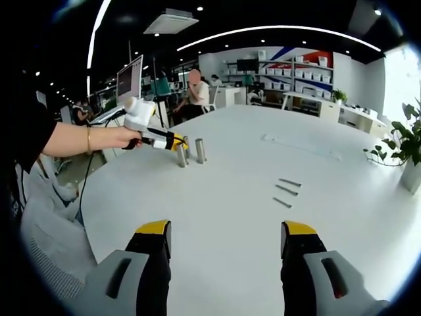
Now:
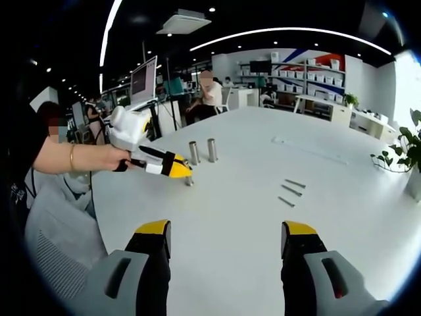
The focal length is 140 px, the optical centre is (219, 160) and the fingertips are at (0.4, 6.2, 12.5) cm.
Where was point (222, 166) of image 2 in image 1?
[212, 166]
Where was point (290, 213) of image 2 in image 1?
[286, 213]
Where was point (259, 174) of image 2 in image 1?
[251, 173]
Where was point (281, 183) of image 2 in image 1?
[275, 183]
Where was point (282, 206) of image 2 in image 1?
[278, 207]
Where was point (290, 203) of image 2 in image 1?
[286, 203]
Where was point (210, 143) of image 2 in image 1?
[198, 144]
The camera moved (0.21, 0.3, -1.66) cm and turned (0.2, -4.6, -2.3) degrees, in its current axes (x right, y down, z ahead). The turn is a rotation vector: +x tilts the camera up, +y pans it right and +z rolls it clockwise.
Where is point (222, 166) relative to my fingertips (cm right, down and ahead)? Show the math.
In image 1: (212, 166)
Lens distortion: small
With the camera's turn undone = (212, 166) rotated by (-0.2, 4.6, 2.3) degrees = (223, 166)
Shift in x = 223 - 222 = 1 px, too small to triangulate
Estimated depth ≈ 36.9 cm
Right of the camera ≈ 0.7 cm
Down from the camera ≈ 1.4 cm
Offset = (right, down, depth) - fingertips = (0.7, 1.4, 36.9) - (0.4, 6.2, 12.5) = (0.3, -4.8, 24.4) cm
If I closed now, would that point be between the fingertips? no
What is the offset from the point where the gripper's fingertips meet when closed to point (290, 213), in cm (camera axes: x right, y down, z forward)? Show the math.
In image 1: (286, 213)
Lens distortion: too large to triangulate
Estimated depth ≈ 22.0 cm
Right of the camera ≈ 13.1 cm
Down from the camera ≈ 9.7 cm
Offset = (right, down, depth) - fingertips = (13.1, 9.7, 22.0) - (0.4, 6.2, 12.5) = (12.7, 3.5, 9.5) cm
If I closed now, would that point be between the fingertips? no
